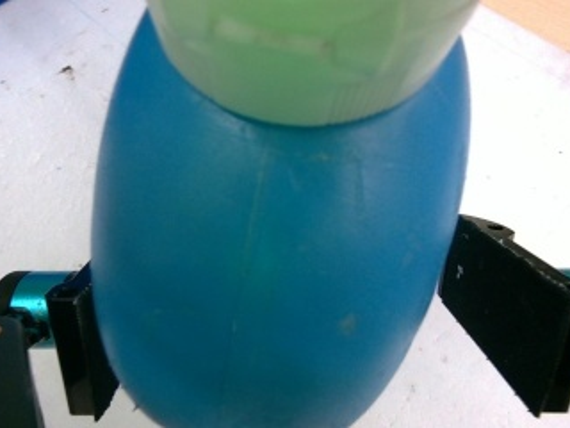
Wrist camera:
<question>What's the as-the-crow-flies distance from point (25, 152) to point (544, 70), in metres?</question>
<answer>0.341 metres.</answer>
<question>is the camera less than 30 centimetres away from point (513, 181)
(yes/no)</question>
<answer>Yes.</answer>
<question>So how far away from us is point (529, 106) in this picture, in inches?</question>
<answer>10.2 inches.</answer>
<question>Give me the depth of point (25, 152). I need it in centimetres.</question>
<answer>22.5 centimetres.</answer>
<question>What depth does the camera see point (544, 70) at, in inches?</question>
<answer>10.7 inches.</answer>
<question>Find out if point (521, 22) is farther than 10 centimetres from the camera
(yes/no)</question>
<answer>Yes.</answer>
